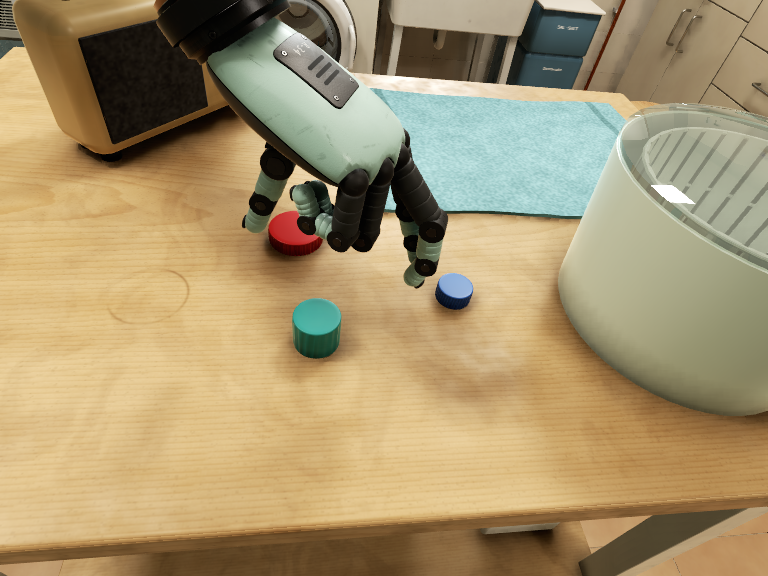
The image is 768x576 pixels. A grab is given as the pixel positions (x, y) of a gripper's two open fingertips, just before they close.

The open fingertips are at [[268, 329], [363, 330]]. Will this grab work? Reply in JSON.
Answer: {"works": true}

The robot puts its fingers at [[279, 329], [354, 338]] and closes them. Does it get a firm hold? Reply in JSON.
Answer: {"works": true}

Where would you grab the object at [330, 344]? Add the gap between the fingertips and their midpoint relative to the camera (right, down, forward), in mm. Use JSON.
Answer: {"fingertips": [[280, 334], [352, 335]], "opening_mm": 60, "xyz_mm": [-57, 39, 396]}

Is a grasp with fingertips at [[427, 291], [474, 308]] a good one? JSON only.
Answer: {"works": true}

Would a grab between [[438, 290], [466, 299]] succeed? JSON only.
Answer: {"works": false, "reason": "too_narrow"}

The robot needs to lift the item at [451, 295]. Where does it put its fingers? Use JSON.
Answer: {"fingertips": [[425, 285], [480, 303]]}

